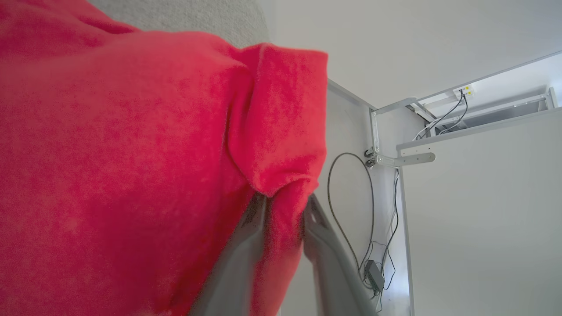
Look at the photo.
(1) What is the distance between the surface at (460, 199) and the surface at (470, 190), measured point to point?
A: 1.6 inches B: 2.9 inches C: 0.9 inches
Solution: A
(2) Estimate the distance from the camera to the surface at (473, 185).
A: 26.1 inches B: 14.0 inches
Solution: A
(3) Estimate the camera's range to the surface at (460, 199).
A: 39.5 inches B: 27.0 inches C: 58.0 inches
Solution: B
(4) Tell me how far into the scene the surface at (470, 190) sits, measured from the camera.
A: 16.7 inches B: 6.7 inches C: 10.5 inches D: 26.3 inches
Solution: D
